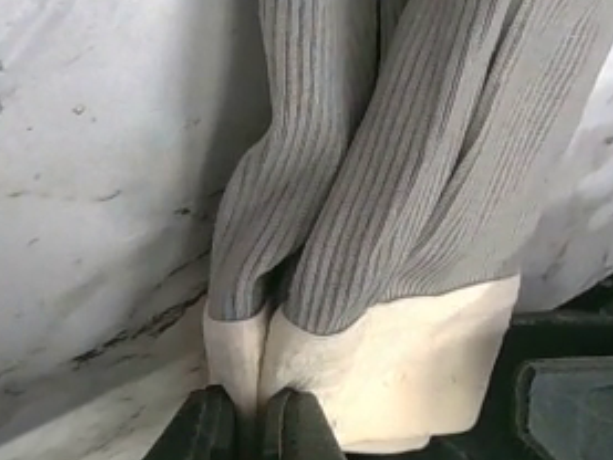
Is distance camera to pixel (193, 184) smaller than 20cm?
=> Yes.
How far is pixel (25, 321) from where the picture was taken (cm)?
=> Pixel (25, 321) sits 13.0cm from the camera.
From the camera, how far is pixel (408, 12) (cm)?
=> Relative to the camera, pixel (408, 12) sits at a depth of 13.4cm.
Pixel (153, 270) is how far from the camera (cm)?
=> From where the picture was taken, pixel (153, 270) is about 14.2cm away.
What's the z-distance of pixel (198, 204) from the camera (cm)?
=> From the lens, pixel (198, 204) is about 14.1cm away.
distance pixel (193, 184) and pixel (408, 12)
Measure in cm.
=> Pixel (193, 184) and pixel (408, 12) are 4.2cm apart.
